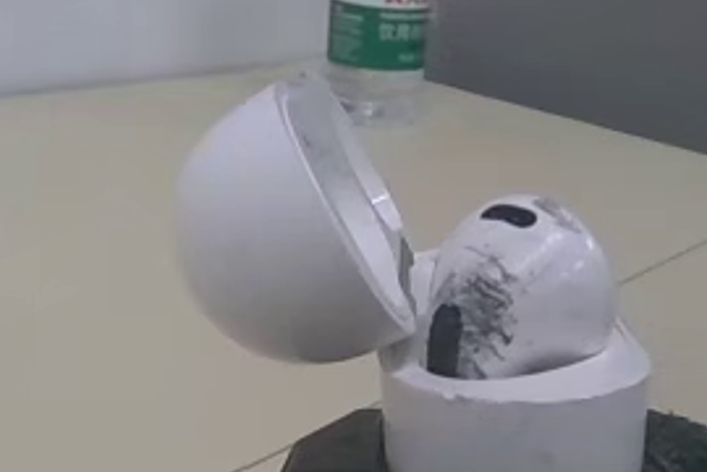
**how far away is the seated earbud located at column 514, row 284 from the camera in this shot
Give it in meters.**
That's 0.07 m.

